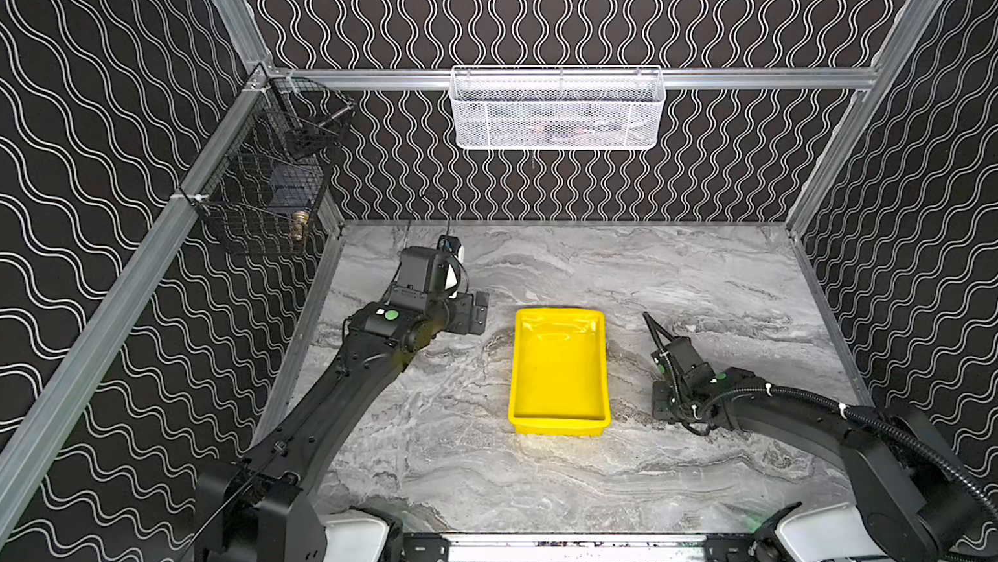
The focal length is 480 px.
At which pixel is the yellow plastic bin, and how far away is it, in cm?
(560, 385), 93.0 cm
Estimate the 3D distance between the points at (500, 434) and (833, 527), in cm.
53.2
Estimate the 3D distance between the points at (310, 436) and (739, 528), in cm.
70.1
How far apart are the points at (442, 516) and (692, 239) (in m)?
0.830
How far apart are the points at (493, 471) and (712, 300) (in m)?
0.599
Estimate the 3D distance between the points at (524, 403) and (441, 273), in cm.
39.0
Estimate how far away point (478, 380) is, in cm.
96.2
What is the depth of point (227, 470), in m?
0.417
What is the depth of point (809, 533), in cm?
60.0
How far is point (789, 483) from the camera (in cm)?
84.2
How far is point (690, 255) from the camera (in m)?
1.171
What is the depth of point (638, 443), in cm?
88.3
